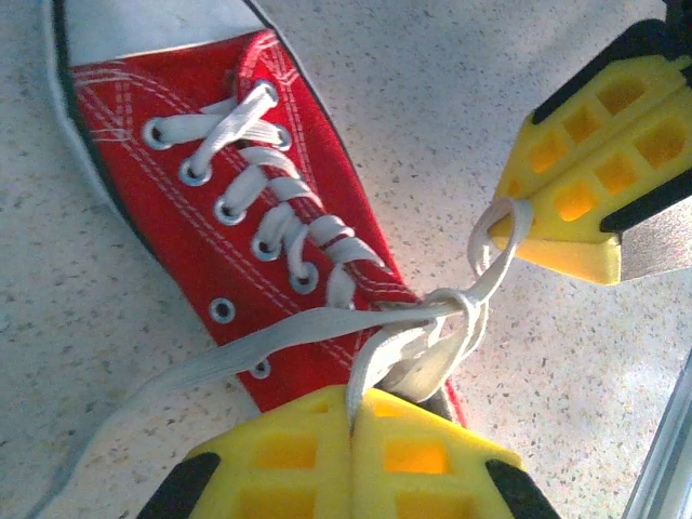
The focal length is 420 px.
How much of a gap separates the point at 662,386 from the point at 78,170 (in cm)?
35.0

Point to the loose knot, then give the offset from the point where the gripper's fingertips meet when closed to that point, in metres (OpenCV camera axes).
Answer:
(458, 309), offset (0.028, -0.021, 0.016)

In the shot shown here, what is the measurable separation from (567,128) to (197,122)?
111 mm

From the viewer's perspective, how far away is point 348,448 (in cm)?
6.6

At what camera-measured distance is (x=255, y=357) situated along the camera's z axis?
0.388 feet

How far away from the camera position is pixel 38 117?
0.150 metres

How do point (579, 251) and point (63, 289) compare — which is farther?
point (63, 289)

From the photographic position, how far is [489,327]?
22.1 centimetres

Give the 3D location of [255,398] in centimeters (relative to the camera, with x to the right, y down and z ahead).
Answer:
(-2.8, 4.4, 13.2)

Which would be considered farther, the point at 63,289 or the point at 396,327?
the point at 63,289

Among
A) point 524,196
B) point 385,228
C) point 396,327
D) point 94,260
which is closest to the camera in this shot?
point 396,327

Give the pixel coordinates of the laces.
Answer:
[265, 338]

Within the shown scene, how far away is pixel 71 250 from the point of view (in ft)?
0.482

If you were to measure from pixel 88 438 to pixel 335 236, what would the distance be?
0.351ft

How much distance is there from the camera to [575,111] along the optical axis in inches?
4.83

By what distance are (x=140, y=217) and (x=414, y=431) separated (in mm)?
103

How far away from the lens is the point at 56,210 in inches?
5.79

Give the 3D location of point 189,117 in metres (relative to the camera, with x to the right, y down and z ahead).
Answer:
(-0.047, -0.043, 0.127)

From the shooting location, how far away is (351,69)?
0.702ft
